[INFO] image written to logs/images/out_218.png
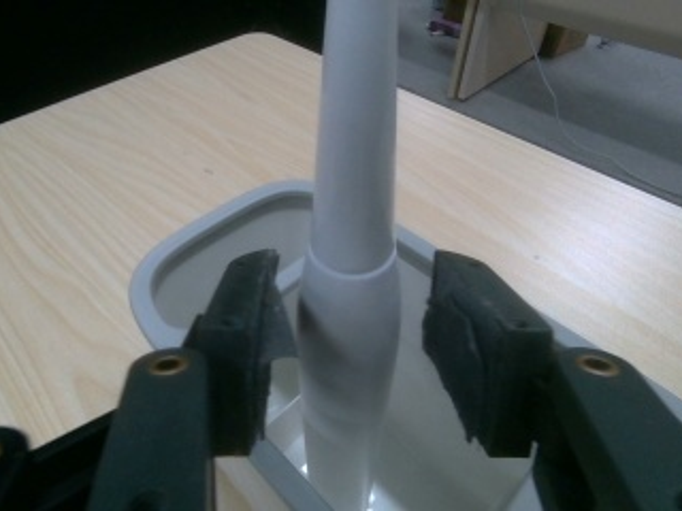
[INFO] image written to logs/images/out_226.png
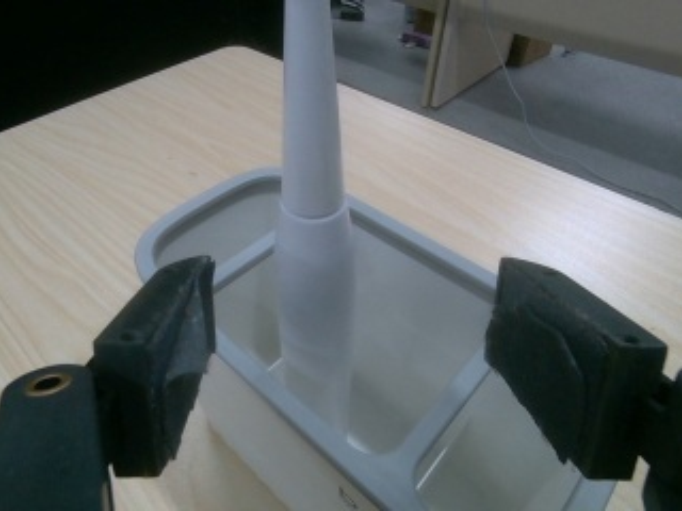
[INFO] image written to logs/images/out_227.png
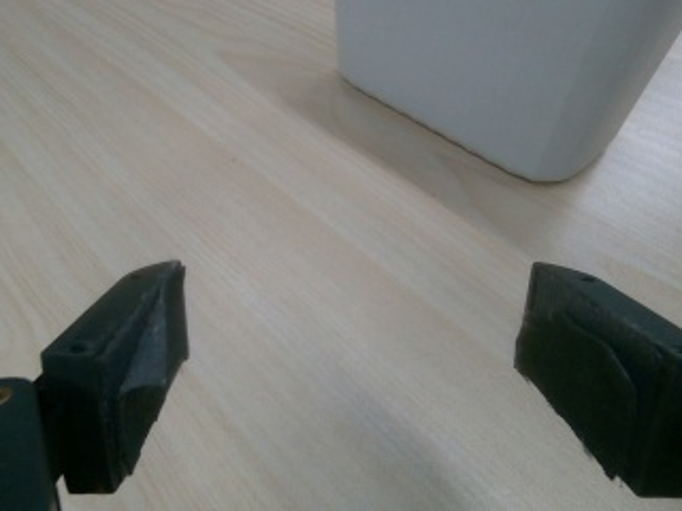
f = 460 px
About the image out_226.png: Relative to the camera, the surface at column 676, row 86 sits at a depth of 223.2 cm.
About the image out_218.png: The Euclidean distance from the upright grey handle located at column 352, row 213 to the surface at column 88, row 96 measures 42.3 cm.
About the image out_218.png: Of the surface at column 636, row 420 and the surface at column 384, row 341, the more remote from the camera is the surface at column 384, row 341.
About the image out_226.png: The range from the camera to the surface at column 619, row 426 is 7.1 cm.
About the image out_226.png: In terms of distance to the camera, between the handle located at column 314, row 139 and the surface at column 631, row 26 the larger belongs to the surface at column 631, row 26.
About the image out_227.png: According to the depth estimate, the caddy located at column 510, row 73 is 18.6 cm from the camera.
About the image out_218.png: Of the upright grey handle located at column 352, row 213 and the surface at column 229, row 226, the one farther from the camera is the surface at column 229, row 226.
